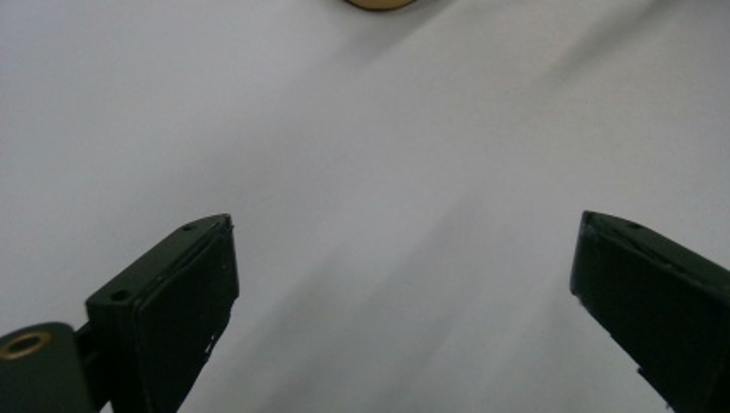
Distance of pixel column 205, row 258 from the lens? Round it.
about 7 cm
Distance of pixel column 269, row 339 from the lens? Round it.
about 12 cm
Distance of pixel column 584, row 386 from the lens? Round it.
about 12 cm
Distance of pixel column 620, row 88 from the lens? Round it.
about 18 cm
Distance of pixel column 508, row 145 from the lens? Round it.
about 16 cm
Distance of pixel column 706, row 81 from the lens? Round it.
about 18 cm
